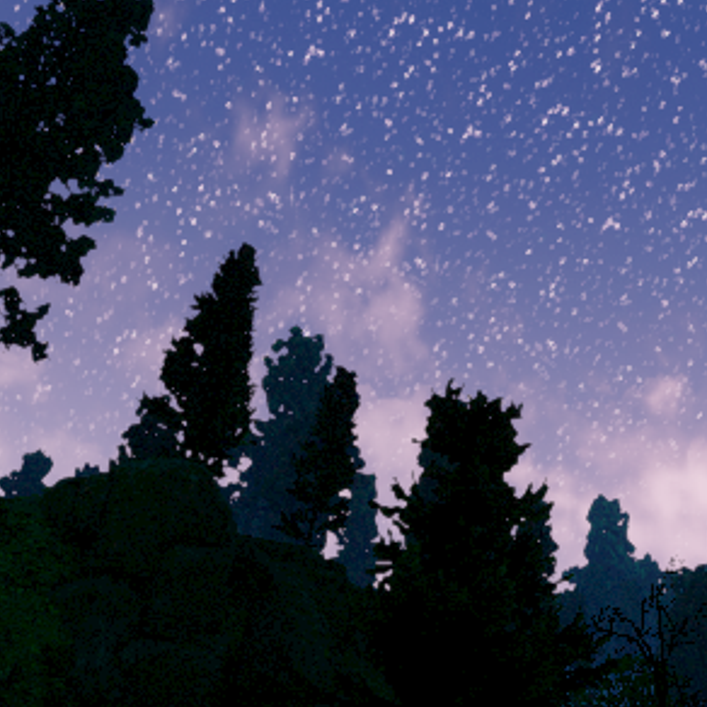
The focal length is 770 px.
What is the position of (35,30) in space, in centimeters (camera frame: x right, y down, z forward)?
(-2129, -2215, 5734)

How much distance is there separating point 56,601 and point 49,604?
220 millimetres

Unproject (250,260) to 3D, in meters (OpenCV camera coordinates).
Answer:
(-5.58, -5.32, 45.84)

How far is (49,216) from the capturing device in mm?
51263

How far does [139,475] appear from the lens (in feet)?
101

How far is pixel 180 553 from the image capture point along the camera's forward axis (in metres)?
28.8

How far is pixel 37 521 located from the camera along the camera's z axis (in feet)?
101

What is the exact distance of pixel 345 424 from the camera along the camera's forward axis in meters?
58.9

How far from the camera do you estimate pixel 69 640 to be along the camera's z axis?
2632 centimetres

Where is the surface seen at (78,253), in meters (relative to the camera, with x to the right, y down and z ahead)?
(-17.29, -6.47, 53.43)

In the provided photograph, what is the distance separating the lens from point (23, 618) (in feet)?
86.9

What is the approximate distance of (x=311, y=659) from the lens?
28202mm

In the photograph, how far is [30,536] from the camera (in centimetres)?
3006
